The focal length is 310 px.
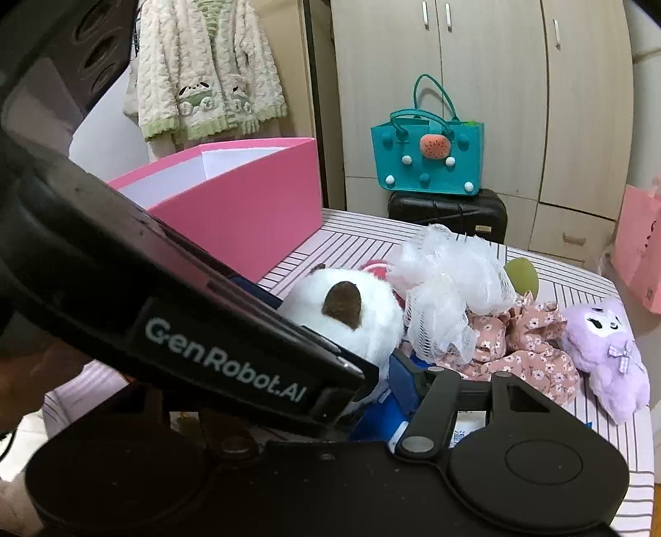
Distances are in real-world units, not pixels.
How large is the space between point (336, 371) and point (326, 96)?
1.065 meters

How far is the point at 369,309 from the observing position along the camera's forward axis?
0.138 metres

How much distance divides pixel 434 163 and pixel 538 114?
0.401 m

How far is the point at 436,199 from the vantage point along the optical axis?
0.769 m

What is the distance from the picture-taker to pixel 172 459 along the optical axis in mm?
52

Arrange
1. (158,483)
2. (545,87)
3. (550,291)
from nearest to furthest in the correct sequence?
(158,483) < (550,291) < (545,87)

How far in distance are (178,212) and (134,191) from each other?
203 millimetres

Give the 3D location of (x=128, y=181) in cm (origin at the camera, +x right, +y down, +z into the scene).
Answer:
(-25.4, -13.5, 31.8)

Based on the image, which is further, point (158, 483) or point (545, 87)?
point (545, 87)

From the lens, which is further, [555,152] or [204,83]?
[204,83]

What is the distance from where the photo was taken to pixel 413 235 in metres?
0.345

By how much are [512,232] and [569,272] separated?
0.738 meters

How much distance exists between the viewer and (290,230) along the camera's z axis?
328 millimetres

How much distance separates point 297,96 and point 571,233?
111.7 centimetres

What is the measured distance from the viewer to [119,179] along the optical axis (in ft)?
1.001

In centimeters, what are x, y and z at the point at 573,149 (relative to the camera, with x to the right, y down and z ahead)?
(74.9, -41.6, 64.1)

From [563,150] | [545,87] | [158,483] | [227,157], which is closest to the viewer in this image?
[158,483]

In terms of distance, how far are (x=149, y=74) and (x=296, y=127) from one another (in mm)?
627

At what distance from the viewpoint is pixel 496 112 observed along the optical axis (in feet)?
2.309

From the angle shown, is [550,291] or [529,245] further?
[529,245]

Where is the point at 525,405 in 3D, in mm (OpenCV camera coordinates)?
(60, 36, 74)

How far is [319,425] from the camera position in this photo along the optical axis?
8.3cm

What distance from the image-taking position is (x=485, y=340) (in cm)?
16.3
